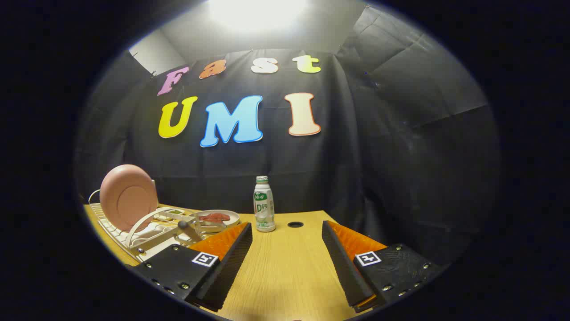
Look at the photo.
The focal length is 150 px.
Q1. Tell me the distance from the camera to the milk bottle near (263, 205). Spell it out.
A1. sixteen inches

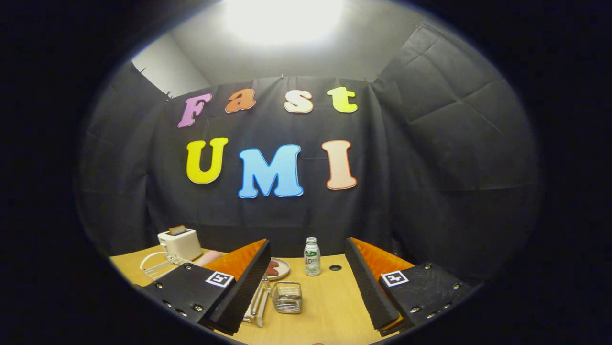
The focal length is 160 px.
Q2. Tell me the distance from the camera to the plate near (278, 269). Spell it out.
A2. twenty-two inches

